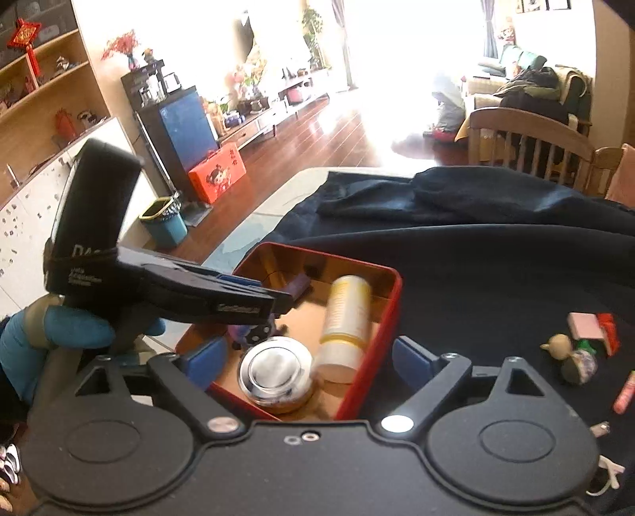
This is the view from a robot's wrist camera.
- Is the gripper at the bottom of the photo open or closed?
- Open
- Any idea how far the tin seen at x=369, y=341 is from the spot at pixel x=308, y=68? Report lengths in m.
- 4.16 meters.
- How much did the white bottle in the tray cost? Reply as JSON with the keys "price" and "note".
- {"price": null, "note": "The photo doesn't show what the bottle cost."}
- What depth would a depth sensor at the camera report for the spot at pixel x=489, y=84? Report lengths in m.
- 1.63 meters.
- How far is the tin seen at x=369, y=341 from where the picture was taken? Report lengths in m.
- 0.26 meters.
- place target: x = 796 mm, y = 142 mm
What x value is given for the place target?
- 796 mm
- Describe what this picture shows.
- A gripper is held over a table with a dark cloth, where a reddish tray holds a white bottle and a round silver object, while a gloved hand holds another black device at the left and a sunlit living room lies behind.
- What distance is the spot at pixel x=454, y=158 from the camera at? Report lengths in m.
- 1.97 meters.
